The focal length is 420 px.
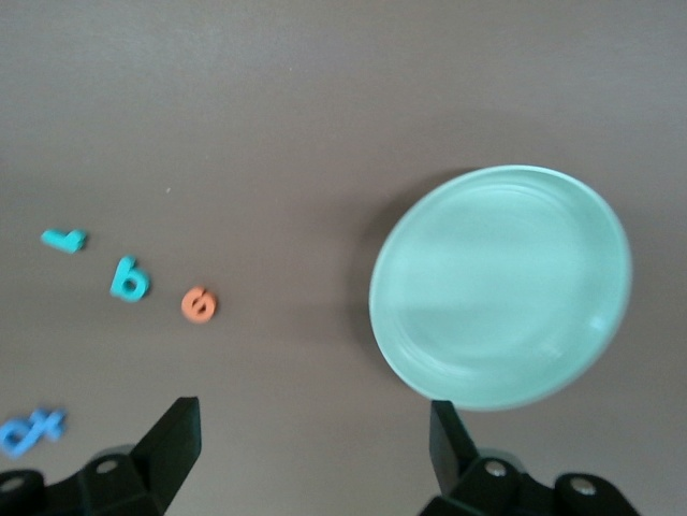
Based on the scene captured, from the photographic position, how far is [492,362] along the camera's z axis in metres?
0.35

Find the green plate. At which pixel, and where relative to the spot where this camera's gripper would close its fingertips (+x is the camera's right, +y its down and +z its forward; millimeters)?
(500, 285), offset (135, -39, 169)

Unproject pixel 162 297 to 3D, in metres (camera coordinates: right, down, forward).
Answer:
(-0.148, 0.030, 0.333)

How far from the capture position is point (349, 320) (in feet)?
1.13

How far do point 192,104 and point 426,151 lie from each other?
17.0cm

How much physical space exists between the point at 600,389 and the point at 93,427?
0.46m

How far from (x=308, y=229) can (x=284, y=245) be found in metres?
0.02

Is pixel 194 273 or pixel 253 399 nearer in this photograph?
pixel 194 273

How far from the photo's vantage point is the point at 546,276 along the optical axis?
332 mm

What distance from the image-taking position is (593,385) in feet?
1.22

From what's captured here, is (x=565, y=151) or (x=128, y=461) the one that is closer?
(x=128, y=461)

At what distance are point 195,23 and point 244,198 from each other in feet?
0.39

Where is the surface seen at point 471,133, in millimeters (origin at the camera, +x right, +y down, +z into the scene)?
(91, -91, 301)

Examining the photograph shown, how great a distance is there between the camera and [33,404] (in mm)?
359

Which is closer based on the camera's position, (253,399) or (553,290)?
(553,290)

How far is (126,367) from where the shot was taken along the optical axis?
0.35 m

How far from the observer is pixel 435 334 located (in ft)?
1.12

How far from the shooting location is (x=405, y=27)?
0.28 meters
